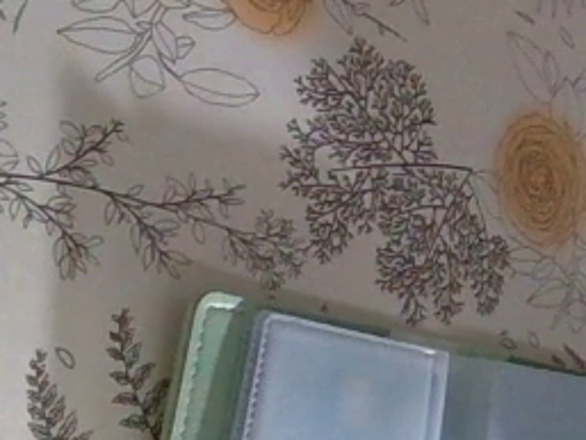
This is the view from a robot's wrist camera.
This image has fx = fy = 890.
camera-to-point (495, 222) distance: 0.254 m
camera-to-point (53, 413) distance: 0.177 m
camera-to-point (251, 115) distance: 0.209 m
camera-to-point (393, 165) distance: 0.234 m
